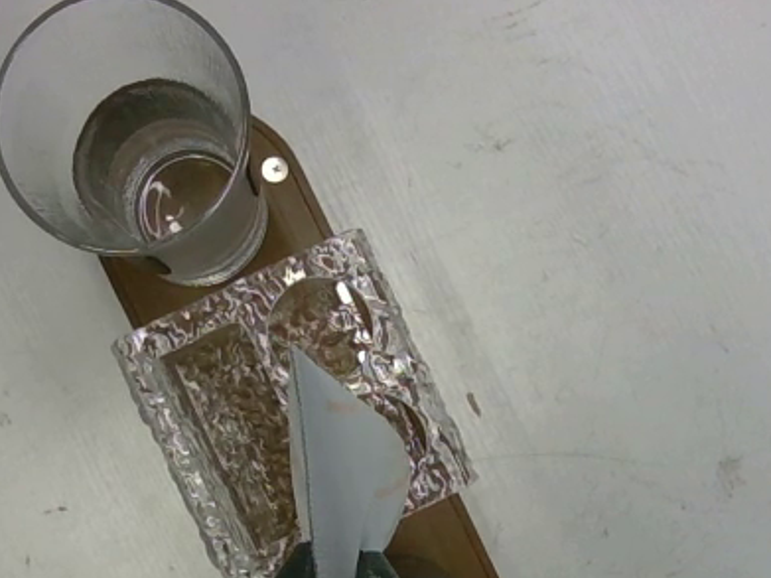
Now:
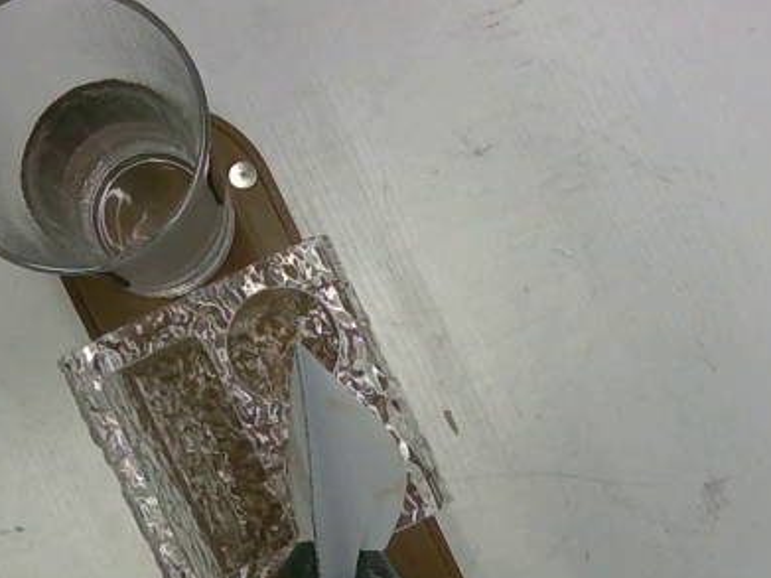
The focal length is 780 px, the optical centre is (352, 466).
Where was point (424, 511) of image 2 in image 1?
[451, 488]
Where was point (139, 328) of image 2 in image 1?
[186, 314]
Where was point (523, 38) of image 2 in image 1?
[540, 37]
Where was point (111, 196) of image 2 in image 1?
[152, 189]
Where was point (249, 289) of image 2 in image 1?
[289, 278]
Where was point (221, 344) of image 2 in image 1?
[263, 330]
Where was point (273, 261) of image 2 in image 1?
[311, 252]
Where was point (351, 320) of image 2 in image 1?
[384, 308]
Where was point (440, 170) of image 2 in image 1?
[462, 164]
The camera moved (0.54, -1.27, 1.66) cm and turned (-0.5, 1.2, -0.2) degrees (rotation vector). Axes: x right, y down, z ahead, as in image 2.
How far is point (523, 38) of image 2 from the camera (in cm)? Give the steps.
Match in image 1: (540, 37)
Lens distortion: small
Corrected for the turn = (540, 37) rotated by (0.5, -1.2, 0.2) degrees = (525, 31)
Disparity in y = 31 - 38 = -7 px, too small to triangulate
Depth by eye ≈ 35.2 cm
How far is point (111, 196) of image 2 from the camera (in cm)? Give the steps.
Match in image 1: (152, 189)
Lens distortion: small
Corrected for the turn = (152, 189) rotated by (0.5, -1.2, 0.2) degrees = (135, 179)
Disparity in x = 135 - 111 = 24 px
Pixels from centre = 135 - 352 = -217 px
Depth = (focal length * move right - pixels from centre * move ahead) / disparity = (780 * 0.54 - (-217) * 1.66) / 24 = (421.2 - (-360.22)) / 24 = 781.42 / 24 = 32.6 cm
